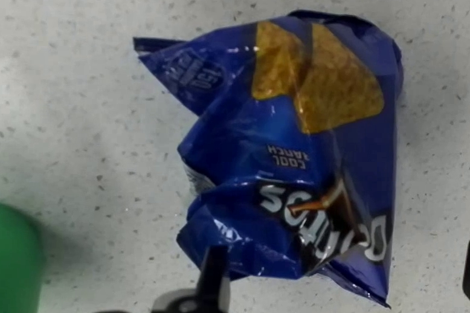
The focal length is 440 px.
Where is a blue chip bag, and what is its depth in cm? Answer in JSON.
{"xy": [286, 81], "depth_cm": 14.2}
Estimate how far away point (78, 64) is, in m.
0.183
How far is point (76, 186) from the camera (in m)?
0.204
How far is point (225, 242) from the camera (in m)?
0.172
